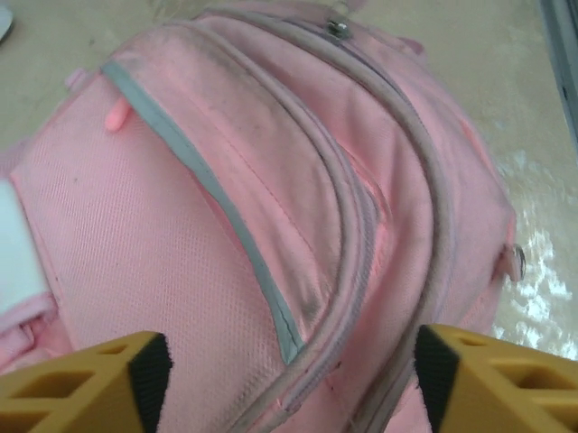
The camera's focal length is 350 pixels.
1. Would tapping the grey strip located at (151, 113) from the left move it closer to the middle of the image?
Yes.
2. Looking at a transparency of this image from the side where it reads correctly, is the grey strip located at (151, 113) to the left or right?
Left.
